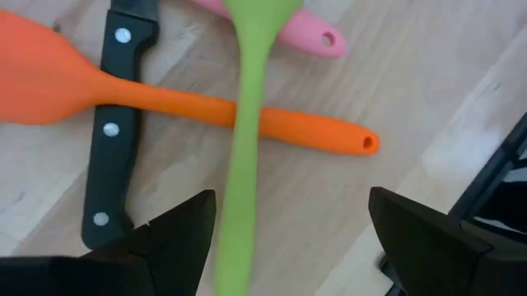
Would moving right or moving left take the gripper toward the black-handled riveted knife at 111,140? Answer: left
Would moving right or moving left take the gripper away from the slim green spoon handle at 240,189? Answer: right
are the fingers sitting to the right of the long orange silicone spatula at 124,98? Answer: yes
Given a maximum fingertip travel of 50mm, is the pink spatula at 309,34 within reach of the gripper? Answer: no
